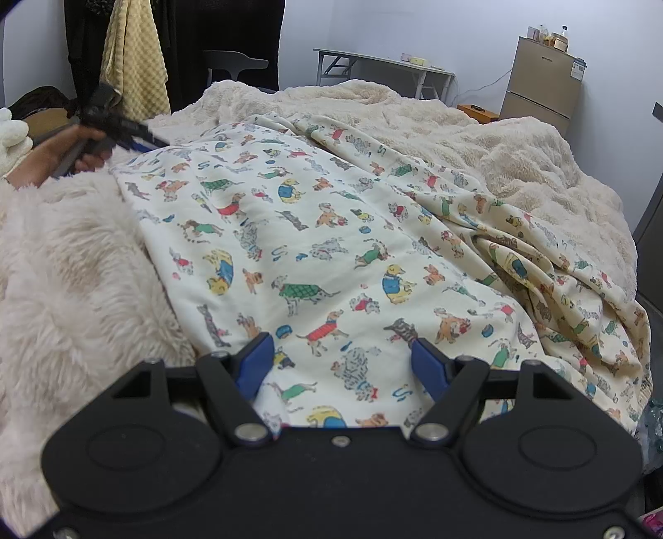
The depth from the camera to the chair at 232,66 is 1362 mm.
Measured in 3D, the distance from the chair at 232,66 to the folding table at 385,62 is 992 mm.
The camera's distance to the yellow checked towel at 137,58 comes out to 939 mm.
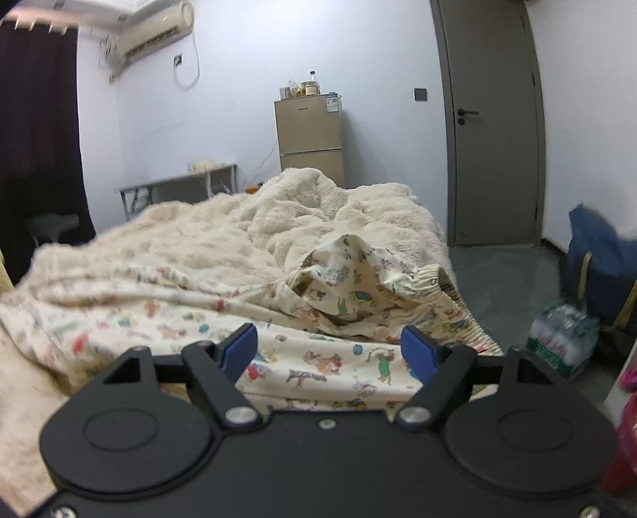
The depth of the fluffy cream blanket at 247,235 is 583 mm.
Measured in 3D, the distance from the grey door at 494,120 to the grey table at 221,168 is 2016 mm.
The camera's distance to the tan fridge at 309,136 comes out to 1616 mm.
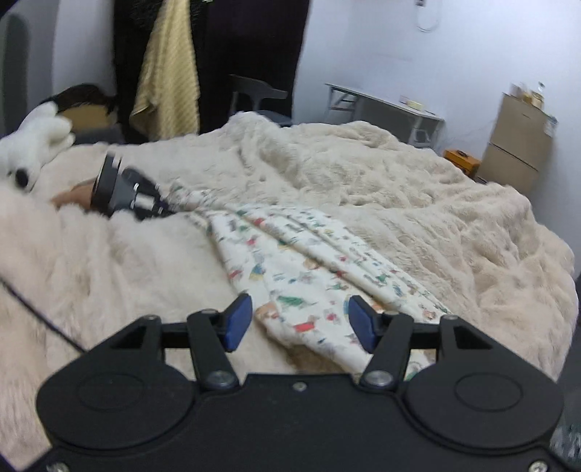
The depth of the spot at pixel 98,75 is 1320 mm.
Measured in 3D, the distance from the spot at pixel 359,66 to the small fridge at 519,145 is 1840 mm.
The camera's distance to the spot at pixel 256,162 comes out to 839 mm.
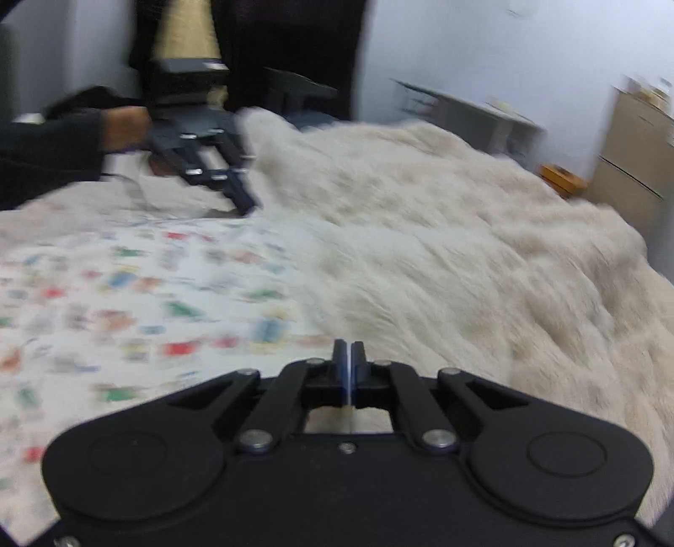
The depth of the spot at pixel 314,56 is 1771 mm.
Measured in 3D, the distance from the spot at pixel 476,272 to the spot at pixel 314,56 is 2140 mm.
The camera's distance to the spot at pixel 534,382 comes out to 225 mm.
